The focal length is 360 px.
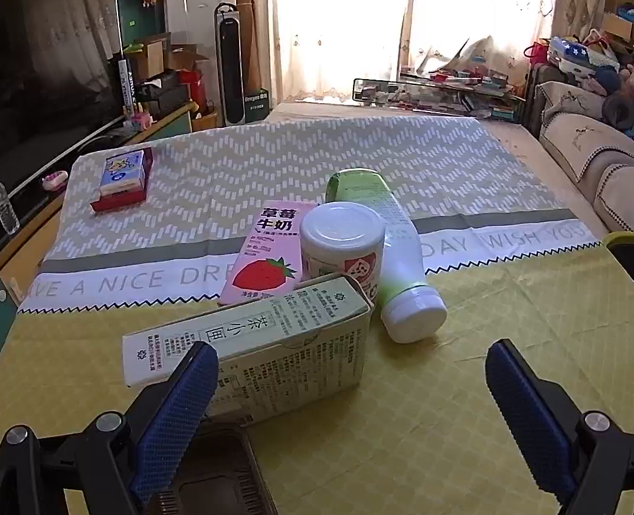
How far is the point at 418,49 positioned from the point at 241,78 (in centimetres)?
139.5

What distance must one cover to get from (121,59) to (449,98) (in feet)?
7.081

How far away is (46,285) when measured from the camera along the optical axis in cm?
27.5

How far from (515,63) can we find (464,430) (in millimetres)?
2999

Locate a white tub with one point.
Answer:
[342,246]

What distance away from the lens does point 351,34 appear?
2.460 meters

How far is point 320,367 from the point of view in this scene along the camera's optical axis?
0.582ft

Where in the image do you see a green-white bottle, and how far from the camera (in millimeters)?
[398,263], 231 millimeters

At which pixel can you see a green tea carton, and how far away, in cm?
[262,352], 15.0 cm

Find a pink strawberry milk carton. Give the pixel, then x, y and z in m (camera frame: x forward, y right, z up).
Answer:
[271,255], at (0.246, -0.031, 0.002)

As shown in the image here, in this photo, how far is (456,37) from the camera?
229.6 centimetres

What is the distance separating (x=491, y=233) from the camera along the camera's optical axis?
32.4cm

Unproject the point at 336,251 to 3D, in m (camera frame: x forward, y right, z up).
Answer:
(0.181, 0.010, 0.003)

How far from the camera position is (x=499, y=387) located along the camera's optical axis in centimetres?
9.2

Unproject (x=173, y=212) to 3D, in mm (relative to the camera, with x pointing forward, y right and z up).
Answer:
(357, -150, 46)

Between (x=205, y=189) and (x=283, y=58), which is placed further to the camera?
(x=283, y=58)

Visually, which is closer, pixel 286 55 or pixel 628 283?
pixel 628 283

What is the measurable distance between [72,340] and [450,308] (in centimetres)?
29.2

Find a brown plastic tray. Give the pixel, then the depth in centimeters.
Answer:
[215, 505], 14.9 centimeters

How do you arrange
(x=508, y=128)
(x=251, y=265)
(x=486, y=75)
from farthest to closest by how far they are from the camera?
(x=486, y=75) > (x=508, y=128) > (x=251, y=265)

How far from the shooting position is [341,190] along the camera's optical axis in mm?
279

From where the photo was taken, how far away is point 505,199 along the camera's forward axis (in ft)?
1.227
